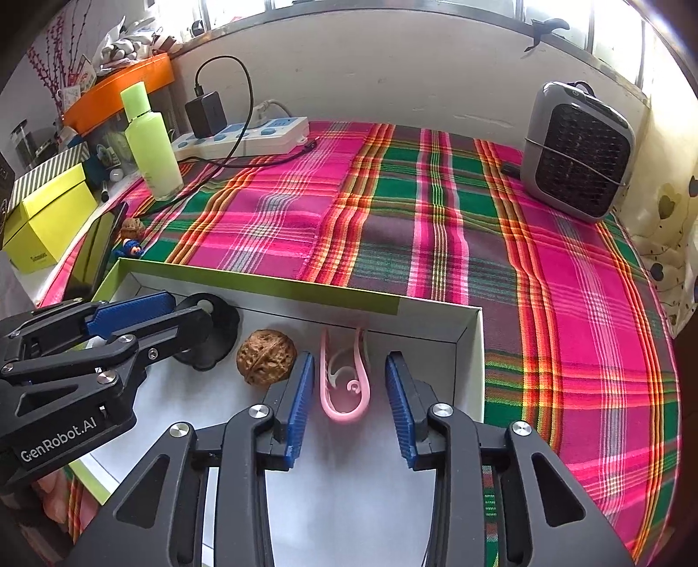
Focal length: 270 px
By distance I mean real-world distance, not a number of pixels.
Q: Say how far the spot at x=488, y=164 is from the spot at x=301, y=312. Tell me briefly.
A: Straight line: 27.5 cm.
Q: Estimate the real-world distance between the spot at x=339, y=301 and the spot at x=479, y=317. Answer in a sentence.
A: I'd say 6.4 cm.
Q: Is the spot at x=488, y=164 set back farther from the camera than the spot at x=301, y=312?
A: Yes
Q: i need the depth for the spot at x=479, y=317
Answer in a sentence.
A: The camera is 10.5 cm from the spot at x=479, y=317.
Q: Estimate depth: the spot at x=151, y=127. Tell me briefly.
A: Close to 18.9 cm.
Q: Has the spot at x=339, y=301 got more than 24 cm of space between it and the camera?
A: No
